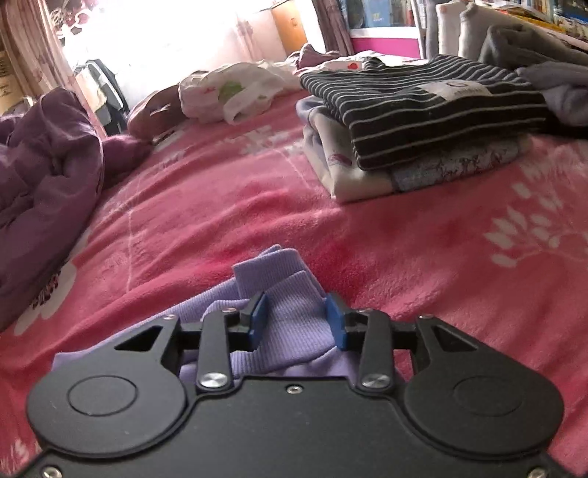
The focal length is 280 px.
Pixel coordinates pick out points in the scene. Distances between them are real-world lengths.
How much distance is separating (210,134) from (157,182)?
0.466ft

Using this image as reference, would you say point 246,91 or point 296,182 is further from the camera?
point 246,91

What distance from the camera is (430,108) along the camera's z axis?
0.160 metres

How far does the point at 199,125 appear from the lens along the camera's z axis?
1.682 ft

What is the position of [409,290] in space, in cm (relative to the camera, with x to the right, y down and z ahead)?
(6.4, 3.0, 14.3)

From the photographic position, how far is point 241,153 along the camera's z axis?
33.9 centimetres

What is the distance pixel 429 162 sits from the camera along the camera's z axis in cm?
18.4

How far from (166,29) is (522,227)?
334.4 cm

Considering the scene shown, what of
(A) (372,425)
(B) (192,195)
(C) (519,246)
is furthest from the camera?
(B) (192,195)

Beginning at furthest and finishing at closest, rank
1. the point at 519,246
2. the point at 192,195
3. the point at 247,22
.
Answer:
the point at 247,22 > the point at 192,195 > the point at 519,246

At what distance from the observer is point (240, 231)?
0.219 m

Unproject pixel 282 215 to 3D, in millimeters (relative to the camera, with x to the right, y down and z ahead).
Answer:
(-10, -16, 217)

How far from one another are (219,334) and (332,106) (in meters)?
0.202

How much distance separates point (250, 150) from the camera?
340 mm

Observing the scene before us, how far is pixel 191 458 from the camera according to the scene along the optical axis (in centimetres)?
3.6

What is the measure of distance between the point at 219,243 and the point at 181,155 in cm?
27.0

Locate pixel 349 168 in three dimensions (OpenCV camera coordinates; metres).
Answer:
(0.040, -0.051, 0.199)

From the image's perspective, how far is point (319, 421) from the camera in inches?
1.92

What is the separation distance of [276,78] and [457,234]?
435 mm

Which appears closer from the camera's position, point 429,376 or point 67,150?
point 429,376

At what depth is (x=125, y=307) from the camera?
0.626ft

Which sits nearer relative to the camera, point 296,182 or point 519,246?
point 519,246

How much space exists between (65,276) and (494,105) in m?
0.526
